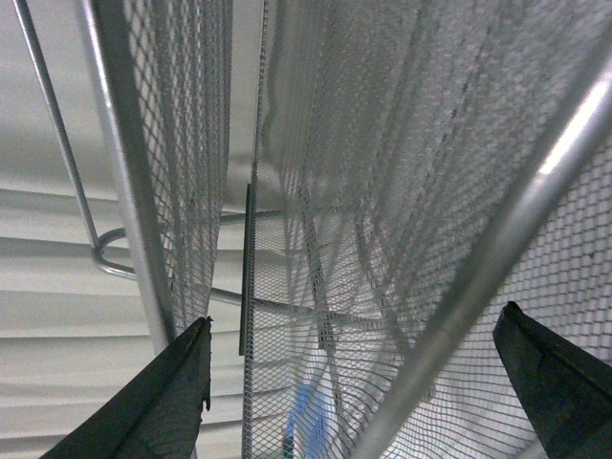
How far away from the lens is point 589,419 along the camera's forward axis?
72 millimetres

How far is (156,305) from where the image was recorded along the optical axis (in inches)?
3.45

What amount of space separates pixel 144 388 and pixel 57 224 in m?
0.421

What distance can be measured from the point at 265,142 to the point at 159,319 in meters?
0.337

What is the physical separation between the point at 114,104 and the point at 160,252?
0.102ft

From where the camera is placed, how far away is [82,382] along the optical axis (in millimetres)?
636

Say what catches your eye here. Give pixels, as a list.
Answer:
- rack (382, 143)

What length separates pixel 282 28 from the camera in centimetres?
33.1

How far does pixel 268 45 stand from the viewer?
0.340 meters

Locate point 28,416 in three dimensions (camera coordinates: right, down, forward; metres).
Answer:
(-0.507, 0.332, 0.687)

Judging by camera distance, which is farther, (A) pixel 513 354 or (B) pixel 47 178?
(B) pixel 47 178

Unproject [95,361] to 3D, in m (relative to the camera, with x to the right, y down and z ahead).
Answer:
(-0.335, 0.203, 0.598)

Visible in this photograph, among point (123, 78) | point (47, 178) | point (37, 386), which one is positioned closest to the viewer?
point (123, 78)

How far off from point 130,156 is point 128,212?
11 millimetres

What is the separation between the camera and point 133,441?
0.064m

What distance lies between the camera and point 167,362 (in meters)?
0.080

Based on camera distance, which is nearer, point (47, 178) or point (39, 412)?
point (47, 178)

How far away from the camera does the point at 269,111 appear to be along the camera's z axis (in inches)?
15.11
